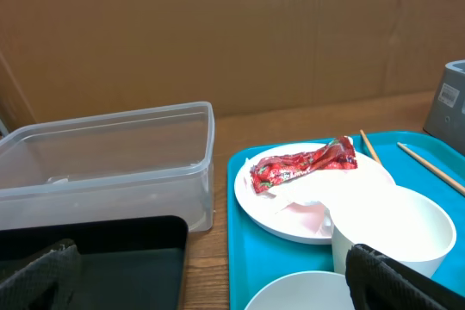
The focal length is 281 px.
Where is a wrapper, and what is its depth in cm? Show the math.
Pixel: (304, 163)
Endpoints: (252, 177), (354, 151)
Span in the image = sqrt((354 - 252)^2 + (177 - 151)^2) = 105 px
Real span: about 13.4 cm
Depth = focal length * real span / span in the image = 281 * 13.4 / 105 = 35.9 cm
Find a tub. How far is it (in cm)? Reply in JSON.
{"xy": [93, 163], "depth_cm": 47.6}
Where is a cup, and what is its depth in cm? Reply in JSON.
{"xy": [394, 228], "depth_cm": 19.9}
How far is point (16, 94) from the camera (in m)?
0.649
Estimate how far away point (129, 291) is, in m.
0.276
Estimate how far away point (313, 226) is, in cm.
30.3
